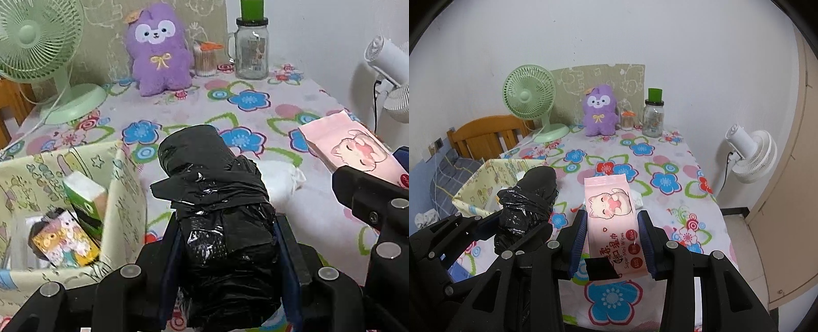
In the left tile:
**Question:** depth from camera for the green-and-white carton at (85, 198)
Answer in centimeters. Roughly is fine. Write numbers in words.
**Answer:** Twenty-four centimetres

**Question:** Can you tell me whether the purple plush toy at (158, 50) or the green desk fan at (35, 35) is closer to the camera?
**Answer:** The green desk fan

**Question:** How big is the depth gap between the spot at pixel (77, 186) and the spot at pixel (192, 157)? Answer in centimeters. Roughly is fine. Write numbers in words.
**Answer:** Twelve centimetres

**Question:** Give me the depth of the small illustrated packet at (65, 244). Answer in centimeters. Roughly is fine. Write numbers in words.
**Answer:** Twenty-three centimetres

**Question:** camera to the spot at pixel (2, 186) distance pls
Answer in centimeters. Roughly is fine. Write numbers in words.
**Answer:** Twenty-eight centimetres

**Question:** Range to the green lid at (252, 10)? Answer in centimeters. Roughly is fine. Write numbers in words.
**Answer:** Fifty-one centimetres

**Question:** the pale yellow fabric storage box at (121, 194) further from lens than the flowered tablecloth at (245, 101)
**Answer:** No

